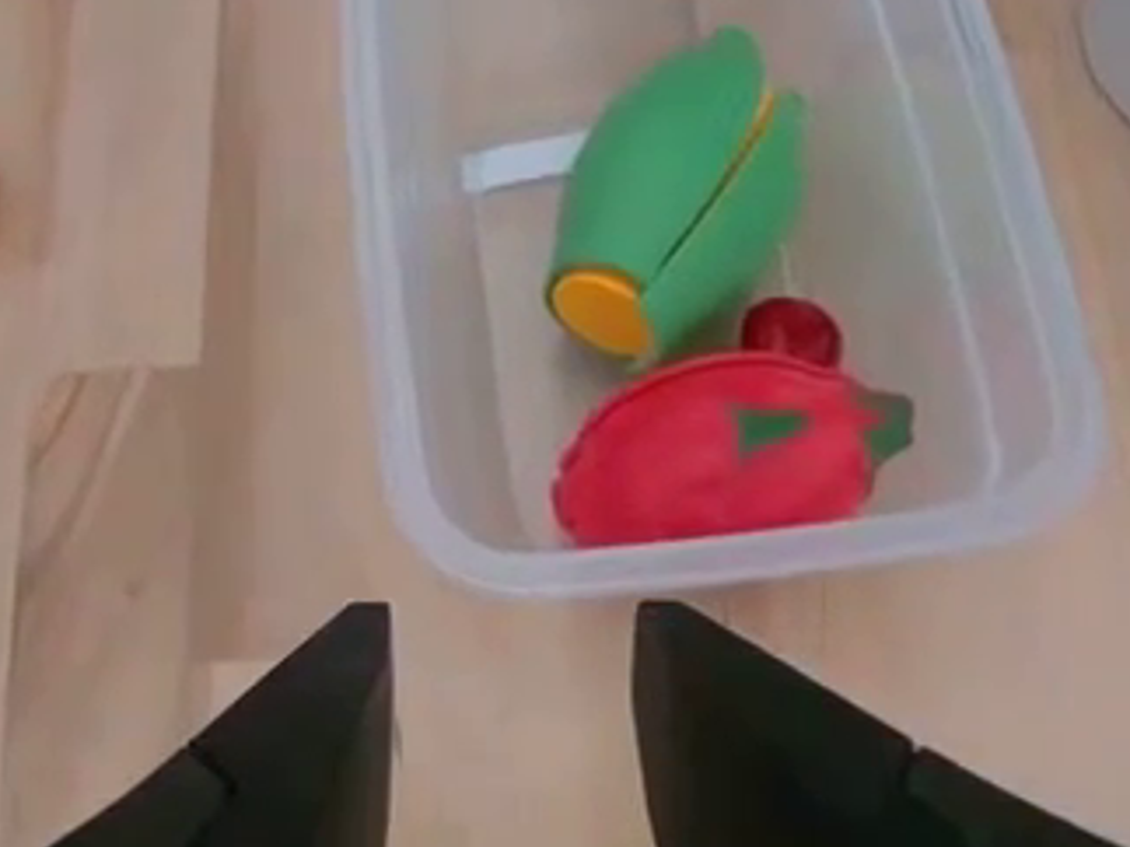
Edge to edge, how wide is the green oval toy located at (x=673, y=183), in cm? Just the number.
5.0
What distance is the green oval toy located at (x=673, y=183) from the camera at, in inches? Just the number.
9.8
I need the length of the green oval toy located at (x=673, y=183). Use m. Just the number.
0.078
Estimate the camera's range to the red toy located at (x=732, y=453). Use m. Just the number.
0.228
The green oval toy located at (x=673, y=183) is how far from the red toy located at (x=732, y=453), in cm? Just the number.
6.3
